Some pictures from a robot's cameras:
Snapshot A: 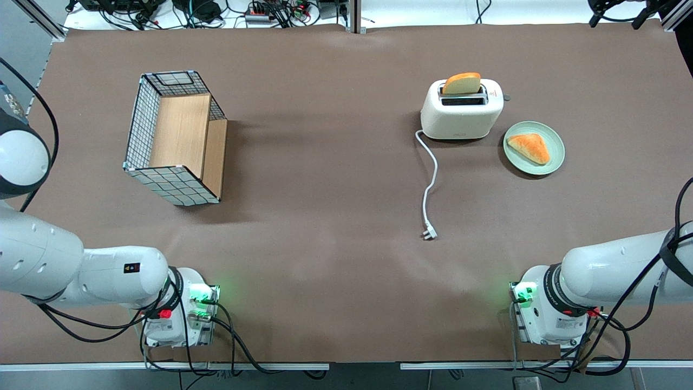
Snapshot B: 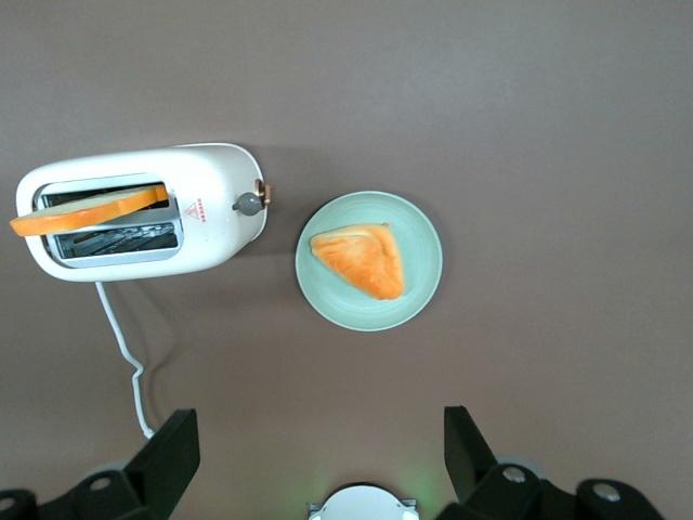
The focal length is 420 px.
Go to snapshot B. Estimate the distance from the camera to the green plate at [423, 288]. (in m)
about 0.590 metres
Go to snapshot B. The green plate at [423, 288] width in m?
about 0.203 metres
